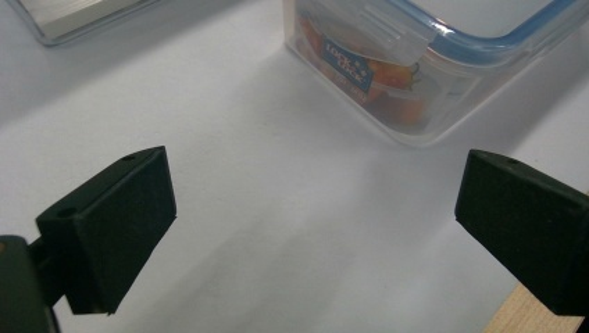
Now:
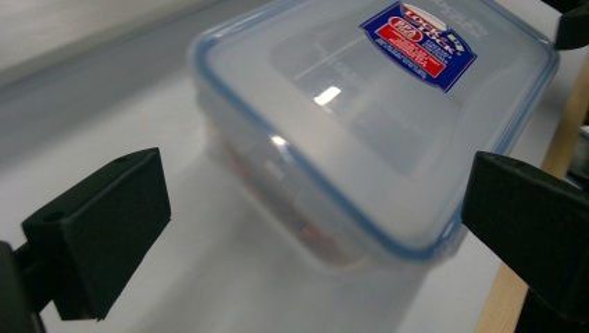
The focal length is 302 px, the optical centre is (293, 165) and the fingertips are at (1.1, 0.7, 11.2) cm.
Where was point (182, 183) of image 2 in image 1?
[258, 77]
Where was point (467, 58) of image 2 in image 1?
out of view
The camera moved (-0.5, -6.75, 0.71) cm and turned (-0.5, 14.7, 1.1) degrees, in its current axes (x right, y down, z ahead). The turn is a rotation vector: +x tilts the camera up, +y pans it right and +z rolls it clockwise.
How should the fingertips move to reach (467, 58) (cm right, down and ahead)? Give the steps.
In image 1: out of view, so can't triangulate
Depth ~ 15.6 cm
Right of the camera = (x - centre x) * depth / focal length = (467 - 293) * 15.6 / 302 = 9.0 cm
Down from the camera = (y - centre y) * depth / focal length = (58 - 165) * 15.6 / 302 = -5.5 cm
Offset = (right, down, depth) - fingertips = (9.0, -5.5, 15.6) - (1.1, 0.7, 11.2) = (7.9, -6.2, 4.4) cm
Between the fingers? no
